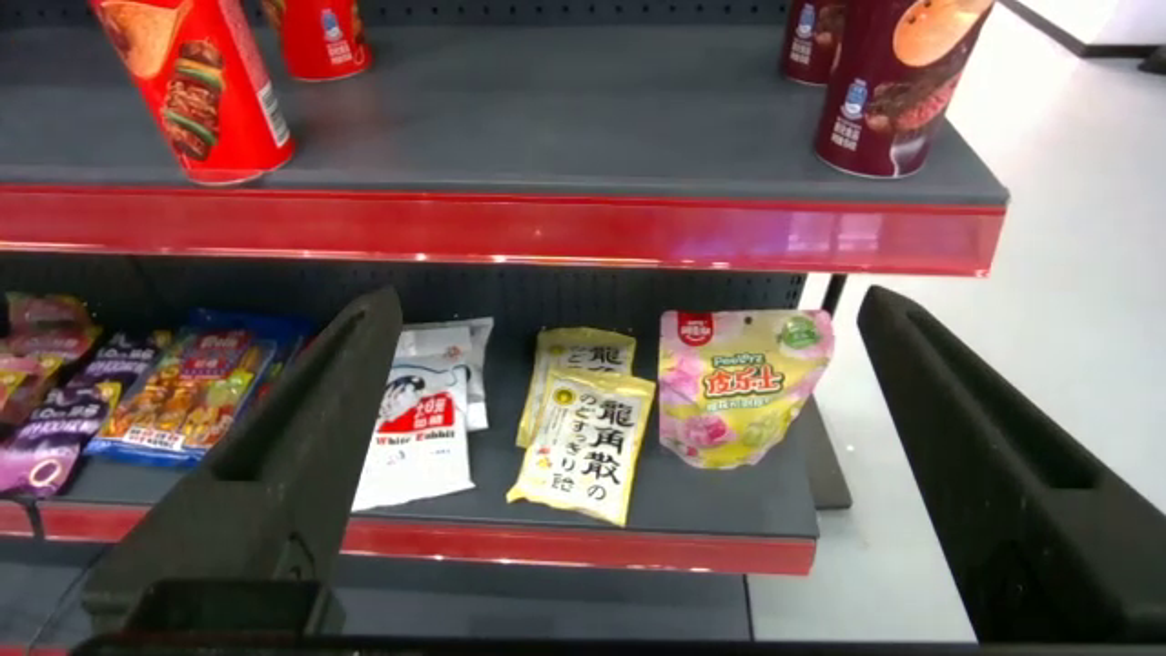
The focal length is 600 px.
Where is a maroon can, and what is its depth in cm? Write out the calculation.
Position in the image: (895, 82)
Edges: (837, 67), (952, 94)
Size in pixels = √((952 − 837)² + (94 − 67)²) = 118 px
Real size ≈ 6.0 cm
Distance = focal length × real size ÷ size in pixels = 600 × 6.0 ÷ 118 = 30.5 cm
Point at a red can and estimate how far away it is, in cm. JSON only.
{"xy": [192, 82], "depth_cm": 30.6}
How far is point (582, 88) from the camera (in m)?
0.449
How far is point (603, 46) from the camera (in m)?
0.518
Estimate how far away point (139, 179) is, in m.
0.351
